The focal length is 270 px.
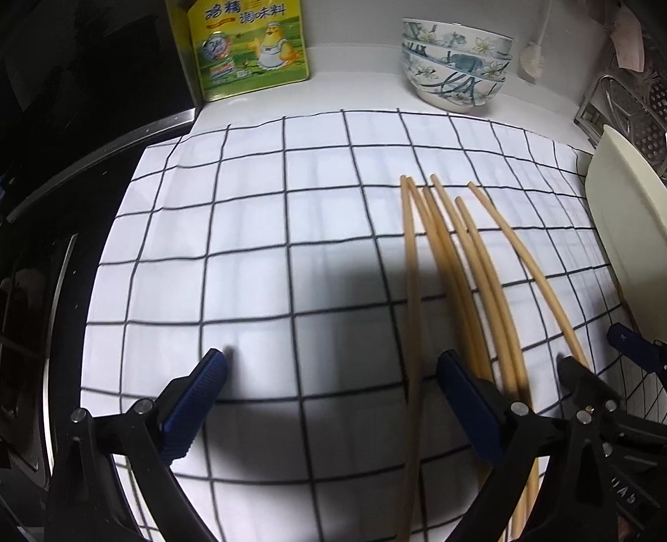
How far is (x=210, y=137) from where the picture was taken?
0.586ft

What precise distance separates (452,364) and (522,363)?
2.10 inches

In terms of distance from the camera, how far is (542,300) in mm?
127

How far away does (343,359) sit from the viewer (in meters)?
0.11

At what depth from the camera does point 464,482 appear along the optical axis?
0.08 metres

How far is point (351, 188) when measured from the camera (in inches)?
6.33

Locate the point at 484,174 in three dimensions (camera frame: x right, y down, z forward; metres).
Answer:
(0.119, -0.077, 0.175)

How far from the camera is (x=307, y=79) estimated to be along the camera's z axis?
0.857 ft

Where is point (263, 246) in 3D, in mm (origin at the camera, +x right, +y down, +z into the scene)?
(-38, -13, 140)

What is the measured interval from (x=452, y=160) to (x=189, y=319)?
0.21 m

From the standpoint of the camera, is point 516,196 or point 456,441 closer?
point 456,441

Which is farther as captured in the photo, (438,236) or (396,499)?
(438,236)

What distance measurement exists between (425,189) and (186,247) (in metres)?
0.15

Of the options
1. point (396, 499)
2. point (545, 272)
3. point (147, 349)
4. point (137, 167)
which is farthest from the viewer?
point (137, 167)

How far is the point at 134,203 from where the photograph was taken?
148mm

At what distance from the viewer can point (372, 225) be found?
148 millimetres

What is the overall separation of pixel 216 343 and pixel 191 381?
0.119 ft

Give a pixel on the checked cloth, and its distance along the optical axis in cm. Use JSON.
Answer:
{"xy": [254, 229], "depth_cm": 14.5}
